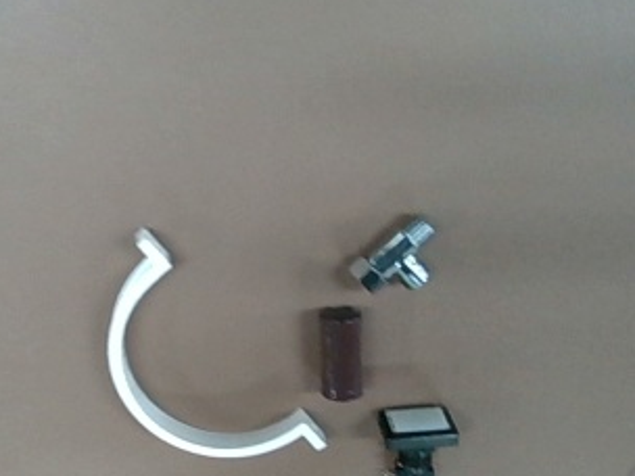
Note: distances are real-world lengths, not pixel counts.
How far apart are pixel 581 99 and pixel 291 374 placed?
0.870 feet

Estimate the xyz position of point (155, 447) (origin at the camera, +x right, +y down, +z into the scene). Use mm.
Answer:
(-120, 156, 582)

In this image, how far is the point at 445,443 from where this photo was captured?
1.893ft

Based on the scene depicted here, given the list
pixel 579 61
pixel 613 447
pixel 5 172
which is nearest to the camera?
pixel 5 172

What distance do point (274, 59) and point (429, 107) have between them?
0.344 feet

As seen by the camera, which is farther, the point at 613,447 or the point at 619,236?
the point at 613,447

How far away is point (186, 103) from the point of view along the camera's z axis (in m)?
0.520

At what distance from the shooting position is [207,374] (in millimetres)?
572

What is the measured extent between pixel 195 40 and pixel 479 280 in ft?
0.828

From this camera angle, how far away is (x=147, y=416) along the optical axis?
0.551m

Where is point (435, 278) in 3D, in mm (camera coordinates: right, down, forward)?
(80, 29, 577)

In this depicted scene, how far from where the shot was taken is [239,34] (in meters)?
0.514

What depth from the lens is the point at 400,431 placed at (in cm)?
57.4

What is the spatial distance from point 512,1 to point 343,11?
10.5 centimetres

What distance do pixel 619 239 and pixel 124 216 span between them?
13.30 inches

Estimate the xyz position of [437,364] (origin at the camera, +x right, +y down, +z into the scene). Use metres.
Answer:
(0.085, 0.091, 0.594)

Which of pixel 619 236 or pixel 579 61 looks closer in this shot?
pixel 579 61

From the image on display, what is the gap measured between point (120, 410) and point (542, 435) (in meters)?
0.314

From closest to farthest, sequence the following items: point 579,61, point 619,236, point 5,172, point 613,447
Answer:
point 5,172 < point 579,61 < point 619,236 < point 613,447

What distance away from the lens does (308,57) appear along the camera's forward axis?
524 mm

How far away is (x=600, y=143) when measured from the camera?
56.8 centimetres

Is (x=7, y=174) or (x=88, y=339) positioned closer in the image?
(x=7, y=174)

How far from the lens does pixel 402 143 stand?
0.548 metres
